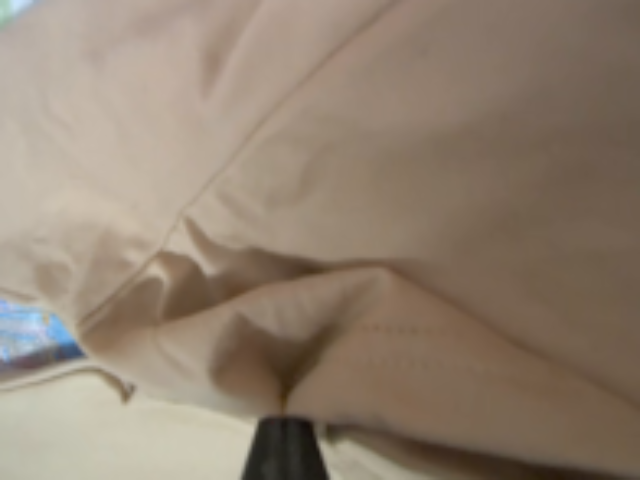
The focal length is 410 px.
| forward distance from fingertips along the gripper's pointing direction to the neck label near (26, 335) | 6 centimeters |
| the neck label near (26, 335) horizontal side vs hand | Left |
